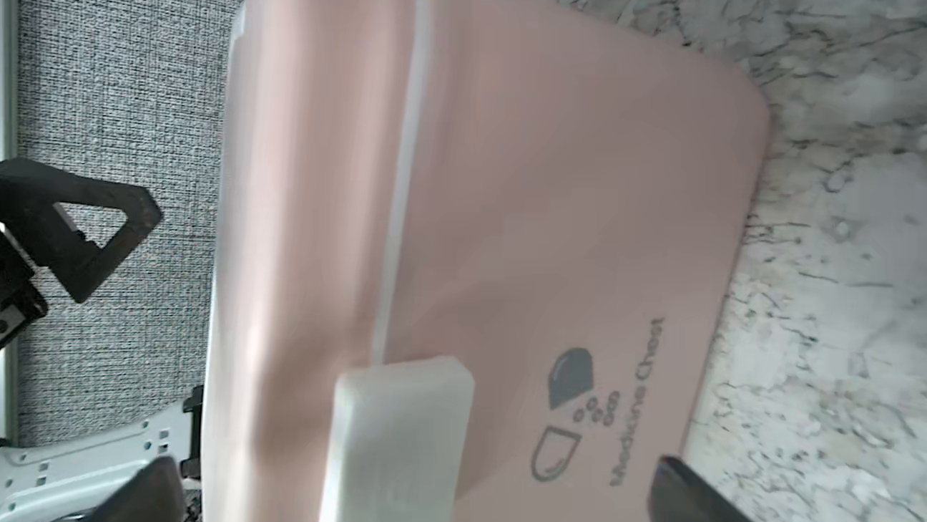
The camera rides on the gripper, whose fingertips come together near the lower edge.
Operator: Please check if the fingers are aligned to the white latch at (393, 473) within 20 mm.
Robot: yes
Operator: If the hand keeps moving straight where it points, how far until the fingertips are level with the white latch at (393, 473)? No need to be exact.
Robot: approx. 1 cm
